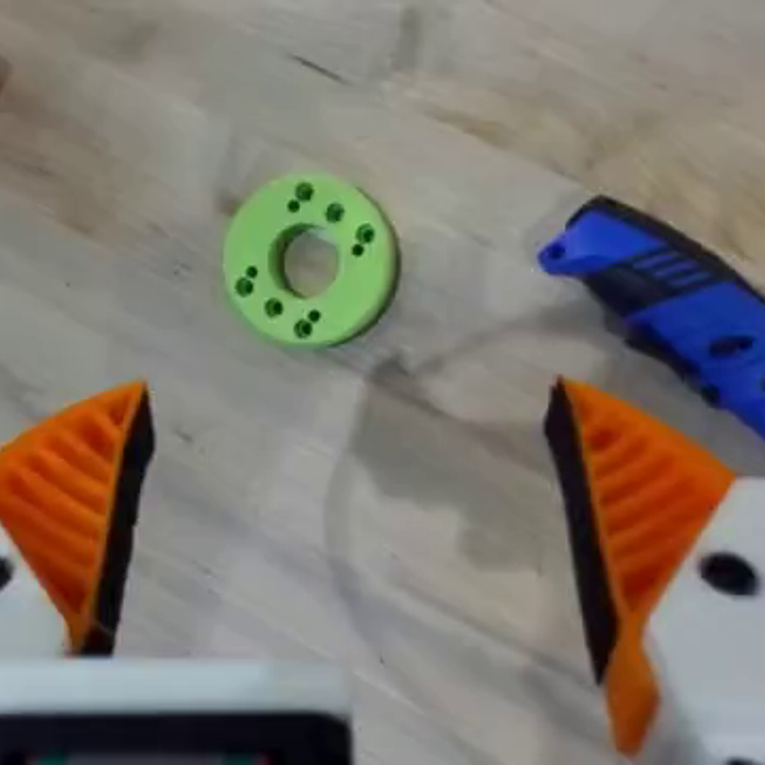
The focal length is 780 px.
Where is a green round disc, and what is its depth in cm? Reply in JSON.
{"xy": [300, 202], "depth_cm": 39.3}
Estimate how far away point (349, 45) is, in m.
0.404
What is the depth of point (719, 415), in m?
0.375
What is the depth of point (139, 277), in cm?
43.7
